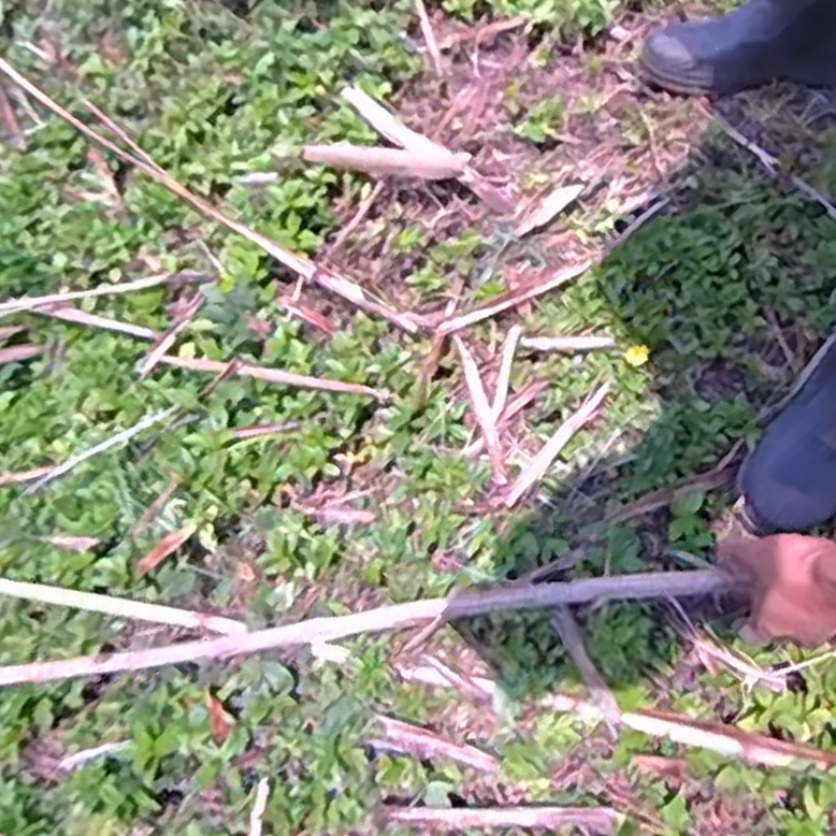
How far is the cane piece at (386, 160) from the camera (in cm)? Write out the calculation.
Opposite edges: (342, 91), (468, 167)
True span: about 16.8 cm
Span in the image = sqrt((468 - 342)^2 + (167 - 91)^2) = 147 px
Focal length: about 860 px
Distance = focal length * true span / span in the image = 860 * 16.8 / 147 = 98.3 cm
